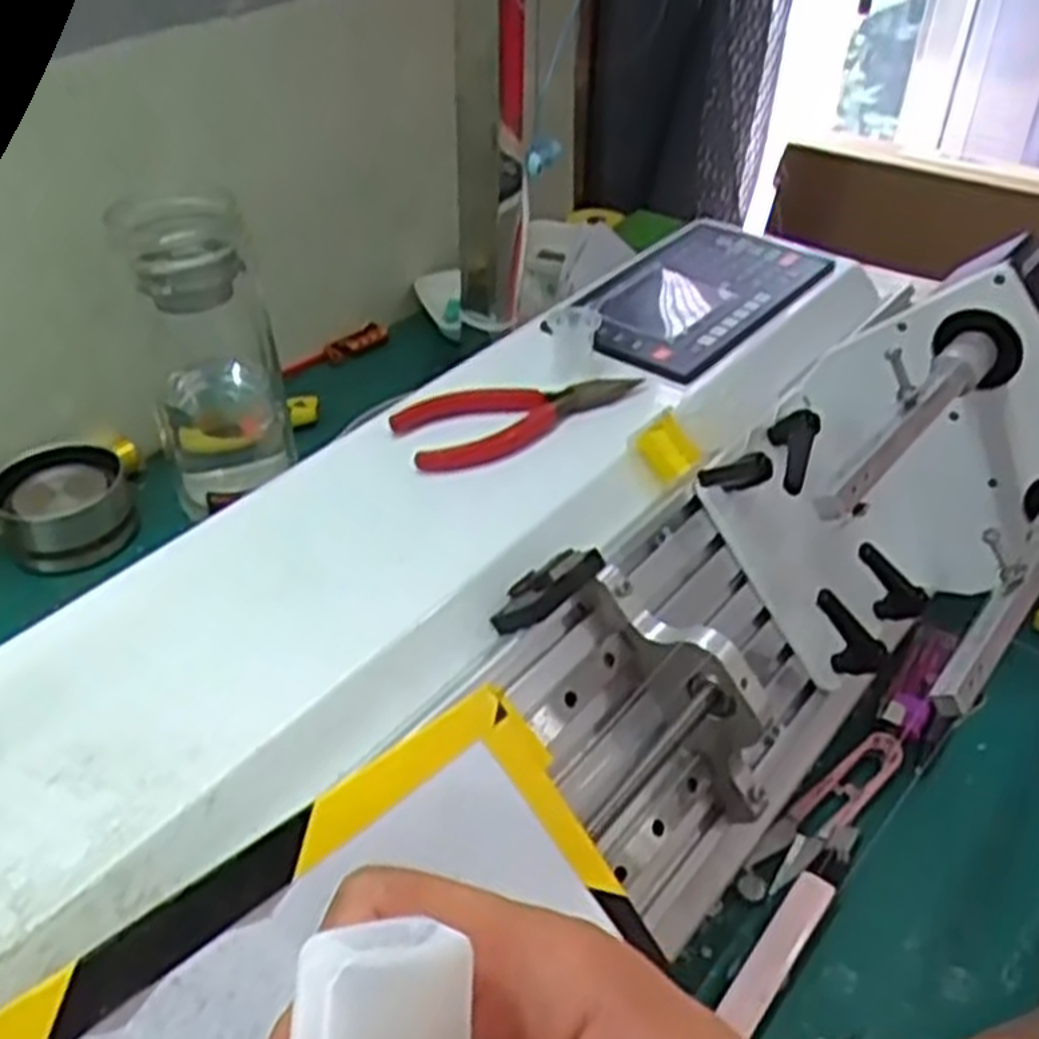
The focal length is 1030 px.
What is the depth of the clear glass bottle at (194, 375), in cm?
60.1
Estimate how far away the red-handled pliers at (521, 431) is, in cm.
48.5
